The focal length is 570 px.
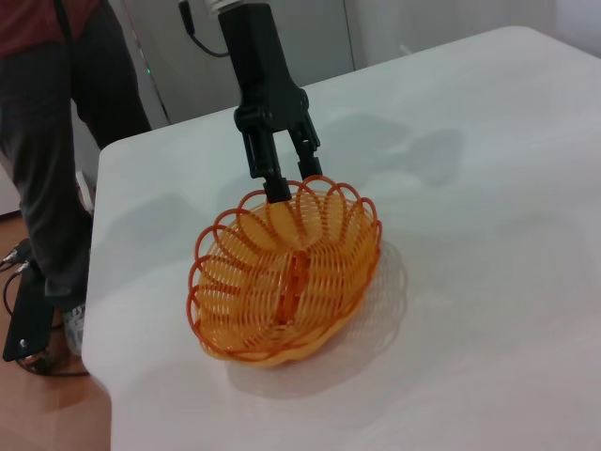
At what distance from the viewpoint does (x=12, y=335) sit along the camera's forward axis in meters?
1.437

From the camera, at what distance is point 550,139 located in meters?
0.567

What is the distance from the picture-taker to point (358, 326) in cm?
41.2

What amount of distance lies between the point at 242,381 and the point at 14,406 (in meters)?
1.242

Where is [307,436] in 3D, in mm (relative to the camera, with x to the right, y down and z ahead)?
(0, 127, 349)

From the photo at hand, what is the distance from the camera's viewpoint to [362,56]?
1.871m

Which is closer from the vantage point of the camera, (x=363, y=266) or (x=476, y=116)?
(x=363, y=266)

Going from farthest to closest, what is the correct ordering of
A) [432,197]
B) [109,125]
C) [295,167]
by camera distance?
[109,125]
[295,167]
[432,197]

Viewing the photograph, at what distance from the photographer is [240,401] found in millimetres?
377

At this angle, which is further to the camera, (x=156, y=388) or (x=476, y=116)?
(x=476, y=116)

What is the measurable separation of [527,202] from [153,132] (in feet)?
1.534

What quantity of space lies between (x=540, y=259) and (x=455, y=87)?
0.322 m

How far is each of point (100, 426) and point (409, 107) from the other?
1.035 metres

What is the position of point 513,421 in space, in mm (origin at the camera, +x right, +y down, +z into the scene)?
(120, 113, 334)

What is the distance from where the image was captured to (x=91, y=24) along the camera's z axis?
4.037 feet

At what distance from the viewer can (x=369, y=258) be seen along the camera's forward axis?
42.4 cm

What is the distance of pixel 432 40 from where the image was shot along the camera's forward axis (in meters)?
1.234
